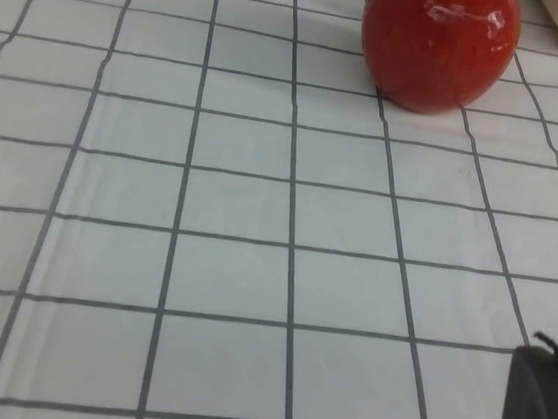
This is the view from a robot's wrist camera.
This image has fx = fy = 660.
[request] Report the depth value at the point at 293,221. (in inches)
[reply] 10.3 in, roughly.
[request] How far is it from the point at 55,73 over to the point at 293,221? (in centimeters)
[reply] 12.6 cm or so.
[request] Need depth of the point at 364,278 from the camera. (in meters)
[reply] I'd say 0.249 m.
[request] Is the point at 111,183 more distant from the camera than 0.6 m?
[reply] Nope.
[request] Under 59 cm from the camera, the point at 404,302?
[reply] Yep.
